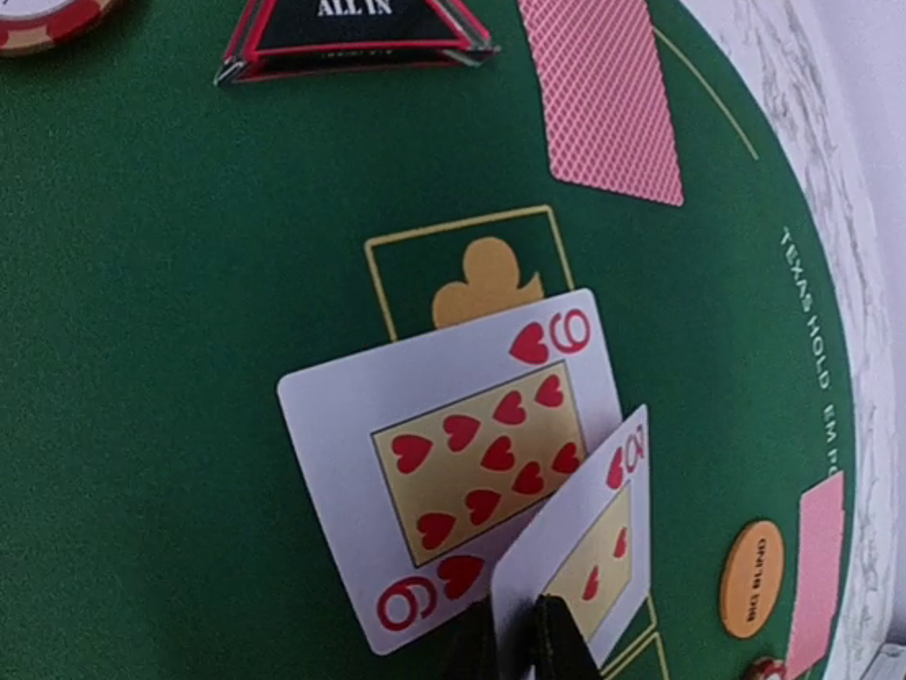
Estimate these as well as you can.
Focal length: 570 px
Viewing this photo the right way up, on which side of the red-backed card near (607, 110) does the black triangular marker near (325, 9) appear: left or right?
left
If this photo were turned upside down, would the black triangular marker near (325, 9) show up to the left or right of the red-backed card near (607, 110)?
right
